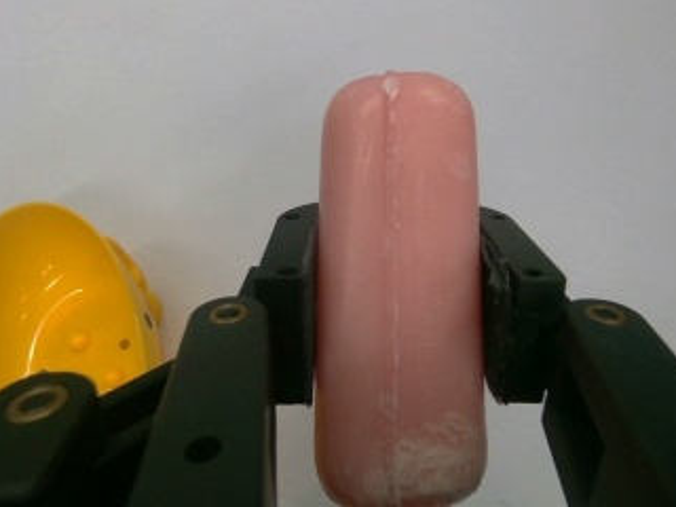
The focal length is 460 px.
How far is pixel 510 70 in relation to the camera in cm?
25.8

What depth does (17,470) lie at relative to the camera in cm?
4.9

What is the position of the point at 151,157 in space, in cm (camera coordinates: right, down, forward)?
(-9.5, -4.9, 23.9)

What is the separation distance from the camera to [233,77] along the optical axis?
0.256 metres

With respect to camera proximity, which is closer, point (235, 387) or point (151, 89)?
point (235, 387)

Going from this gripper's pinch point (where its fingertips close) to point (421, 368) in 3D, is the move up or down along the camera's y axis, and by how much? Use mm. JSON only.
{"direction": "down", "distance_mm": 22}

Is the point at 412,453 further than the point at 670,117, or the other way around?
the point at 670,117

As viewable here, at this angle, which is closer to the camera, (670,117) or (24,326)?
(24,326)

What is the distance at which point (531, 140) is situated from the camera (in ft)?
0.794

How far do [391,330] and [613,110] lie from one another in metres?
0.246

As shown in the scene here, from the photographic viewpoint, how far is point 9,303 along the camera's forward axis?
0.175 m

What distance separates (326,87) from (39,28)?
166 millimetres

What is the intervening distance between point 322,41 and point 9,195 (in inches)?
7.15

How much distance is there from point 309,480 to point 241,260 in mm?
101

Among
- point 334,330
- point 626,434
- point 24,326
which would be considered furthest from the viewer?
point 24,326

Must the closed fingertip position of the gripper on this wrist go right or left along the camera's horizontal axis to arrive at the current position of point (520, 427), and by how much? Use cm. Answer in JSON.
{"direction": "right", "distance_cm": 6.9}

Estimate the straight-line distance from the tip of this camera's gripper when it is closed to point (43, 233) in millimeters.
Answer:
137

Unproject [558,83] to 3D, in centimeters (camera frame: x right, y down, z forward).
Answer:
(12.6, -9.7, 25.4)

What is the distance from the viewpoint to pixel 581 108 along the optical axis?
0.248m

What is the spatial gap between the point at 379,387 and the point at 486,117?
0.215 metres

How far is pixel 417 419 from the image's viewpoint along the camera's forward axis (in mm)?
69

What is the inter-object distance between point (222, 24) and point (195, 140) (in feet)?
0.259

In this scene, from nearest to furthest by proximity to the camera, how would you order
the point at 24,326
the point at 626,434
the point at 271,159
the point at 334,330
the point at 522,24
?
the point at 626,434
the point at 334,330
the point at 24,326
the point at 271,159
the point at 522,24

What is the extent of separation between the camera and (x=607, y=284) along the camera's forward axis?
21.5 centimetres

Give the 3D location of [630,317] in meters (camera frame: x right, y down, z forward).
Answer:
(0.046, 0.010, 0.070)

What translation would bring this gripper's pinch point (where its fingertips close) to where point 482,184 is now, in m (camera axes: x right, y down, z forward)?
(0.065, -0.031, 0.126)

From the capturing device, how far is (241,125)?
246 mm
